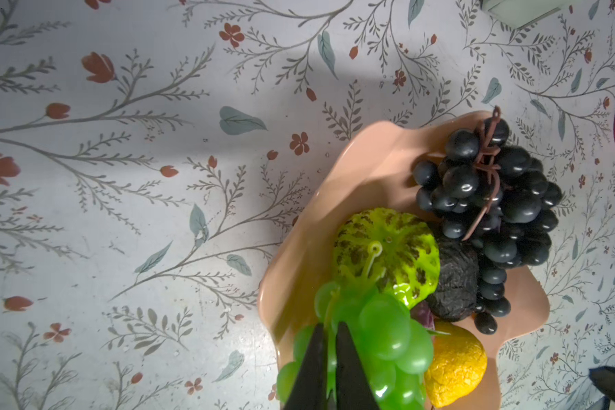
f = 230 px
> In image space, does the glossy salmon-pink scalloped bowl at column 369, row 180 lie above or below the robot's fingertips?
above
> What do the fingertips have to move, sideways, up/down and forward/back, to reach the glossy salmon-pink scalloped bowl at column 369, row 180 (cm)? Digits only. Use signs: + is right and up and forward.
[2.7, 3.2, 8.0]
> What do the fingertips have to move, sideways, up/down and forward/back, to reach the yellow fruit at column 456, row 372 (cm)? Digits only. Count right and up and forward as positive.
[9.6, -9.6, 3.9]
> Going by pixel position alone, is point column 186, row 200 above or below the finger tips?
above
